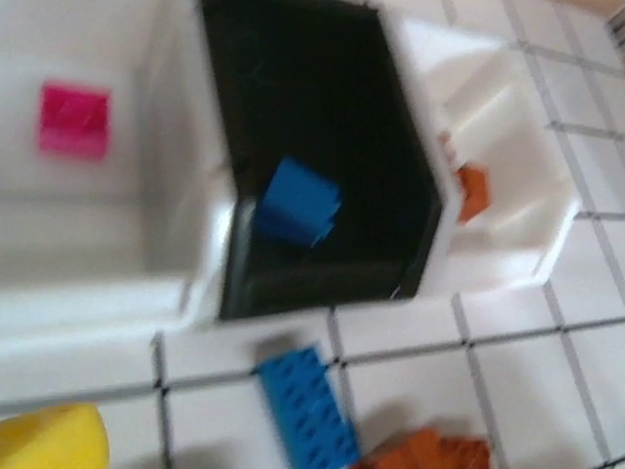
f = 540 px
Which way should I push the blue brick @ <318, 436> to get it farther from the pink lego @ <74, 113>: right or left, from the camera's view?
right
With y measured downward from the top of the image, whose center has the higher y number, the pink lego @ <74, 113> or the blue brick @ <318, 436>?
the blue brick
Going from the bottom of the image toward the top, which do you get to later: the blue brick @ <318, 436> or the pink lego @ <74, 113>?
the pink lego
